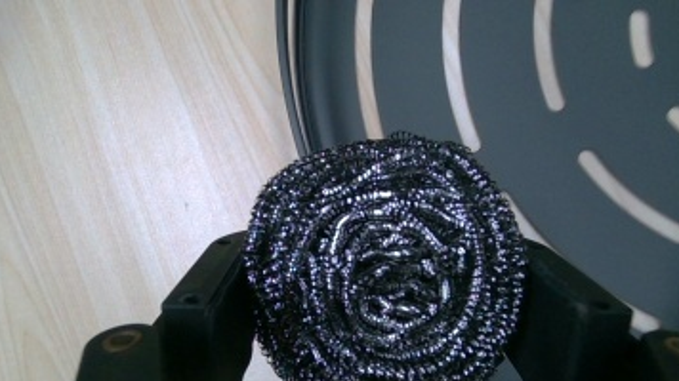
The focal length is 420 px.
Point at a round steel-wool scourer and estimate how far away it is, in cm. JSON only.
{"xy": [386, 246], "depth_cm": 6.5}
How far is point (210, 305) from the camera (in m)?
0.064
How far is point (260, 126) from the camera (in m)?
0.199
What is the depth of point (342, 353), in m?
0.068
